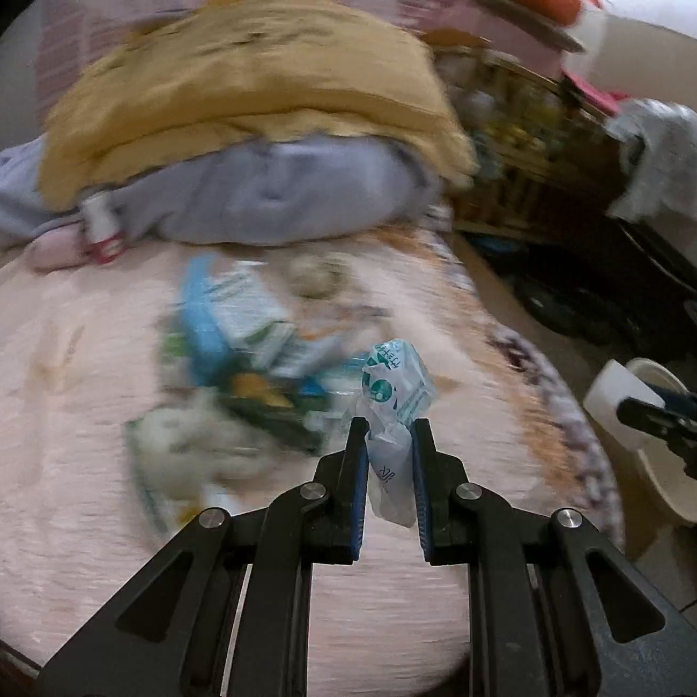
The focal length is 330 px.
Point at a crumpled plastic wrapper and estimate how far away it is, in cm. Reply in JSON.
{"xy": [395, 423], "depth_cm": 11.4}
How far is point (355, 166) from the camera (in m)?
0.33
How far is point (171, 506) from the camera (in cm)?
16.2
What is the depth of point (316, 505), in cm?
7.4
